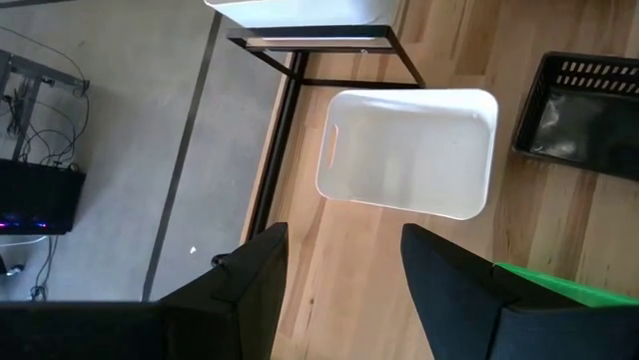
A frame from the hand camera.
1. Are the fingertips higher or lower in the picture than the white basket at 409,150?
lower
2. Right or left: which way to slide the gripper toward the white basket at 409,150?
right
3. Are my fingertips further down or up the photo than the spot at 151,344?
up
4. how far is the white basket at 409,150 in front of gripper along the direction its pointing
33.5 cm
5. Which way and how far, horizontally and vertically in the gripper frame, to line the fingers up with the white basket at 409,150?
right: 10.9 cm, down: 5.4 cm
